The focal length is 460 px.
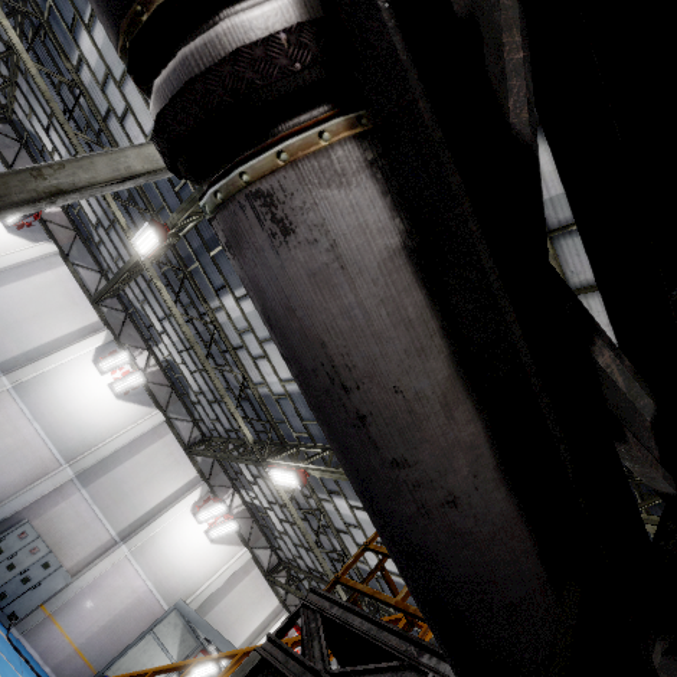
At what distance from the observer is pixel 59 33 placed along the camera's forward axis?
1374cm

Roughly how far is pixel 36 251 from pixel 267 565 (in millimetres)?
17357

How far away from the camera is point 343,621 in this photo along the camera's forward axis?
169 inches

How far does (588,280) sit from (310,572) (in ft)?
64.6

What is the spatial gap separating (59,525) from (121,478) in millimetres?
2539

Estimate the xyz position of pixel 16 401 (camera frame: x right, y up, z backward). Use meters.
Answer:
(-11.97, -2.38, -18.57)

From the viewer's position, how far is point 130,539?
19.8 metres

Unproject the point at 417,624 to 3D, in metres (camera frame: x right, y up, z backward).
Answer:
(0.99, -3.55, -5.59)

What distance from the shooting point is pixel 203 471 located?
22.2 meters

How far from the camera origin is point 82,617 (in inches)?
739

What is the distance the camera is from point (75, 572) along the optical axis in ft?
61.8

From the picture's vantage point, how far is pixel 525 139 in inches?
36.5

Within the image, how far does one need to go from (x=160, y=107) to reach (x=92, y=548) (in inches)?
882

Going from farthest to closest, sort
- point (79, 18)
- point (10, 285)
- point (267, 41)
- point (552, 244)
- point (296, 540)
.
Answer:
point (296, 540)
point (10, 285)
point (79, 18)
point (552, 244)
point (267, 41)

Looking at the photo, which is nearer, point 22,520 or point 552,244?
point 552,244

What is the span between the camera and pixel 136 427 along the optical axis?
2055 cm

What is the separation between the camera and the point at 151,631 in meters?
18.2

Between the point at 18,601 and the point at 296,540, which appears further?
the point at 296,540

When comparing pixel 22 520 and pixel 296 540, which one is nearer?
pixel 22 520

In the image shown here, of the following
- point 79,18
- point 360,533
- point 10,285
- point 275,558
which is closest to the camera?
point 79,18

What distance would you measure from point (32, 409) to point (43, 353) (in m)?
2.19

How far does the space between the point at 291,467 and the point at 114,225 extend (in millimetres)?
11053

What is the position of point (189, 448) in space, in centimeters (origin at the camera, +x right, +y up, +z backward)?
(-665, -504, -2165)
